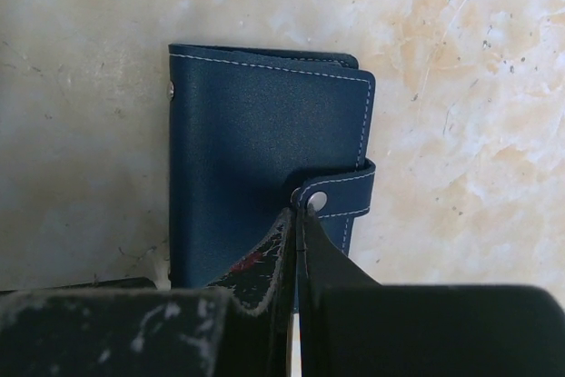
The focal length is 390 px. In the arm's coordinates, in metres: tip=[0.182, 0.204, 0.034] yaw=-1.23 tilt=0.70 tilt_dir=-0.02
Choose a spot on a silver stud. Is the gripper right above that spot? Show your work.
Silver stud: pixel (318, 200)
Spot straight below the gripper: (289, 204)
Error right in the picture ≈ 0.010 m
Error up in the picture ≈ 0.003 m
Picture right, in the arm's axes = (cos(yaw), sin(yaw)) = (cos(-1.23), sin(-1.23)) = (0.334, -0.942)
Picture up, in the arm's axes = (-sin(yaw), cos(yaw)) = (0.942, 0.334)
Move = error right × picture right + error up × picture up = 0.010 × (0.334, -0.942) + 0.003 × (0.942, 0.334) = (0.006, -0.008) m
Target = tip + move = (0.182, 0.204) + (0.006, -0.008) = (0.188, 0.196) m
Length of the move = √(0.006² + (-0.008)²) = 0.010 m
Lined up (within 0.02 m)? 0.010 < 0.02, so yes
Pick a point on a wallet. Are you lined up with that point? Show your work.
Wallet: pixel (272, 106)
Spot straight below the gripper: (289, 204)
Error right in the picture ≈ -0.007 m
Error up in the picture ≈ 0.040 m
Picture right, in the arm's axes = (cos(yaw), sin(yaw)) = (cos(-1.23), sin(-1.23)) = (0.334, -0.942)
Picture up, in the arm's axes = (-sin(yaw), cos(yaw)) = (0.942, 0.334)
Move = error right × picture right + error up × picture up = -0.007 × (0.334, -0.942) + 0.040 × (0.942, 0.334) = (0.035, 0.020) m
Target = tip + move = (0.182, 0.204) + (0.035, 0.020) = (0.217, 0.224) m
Length of the move = √(0.035² + 0.020²) = 0.040 m
Lined up (within 0.02 m)? 0.040 ≥ 0.02, so no
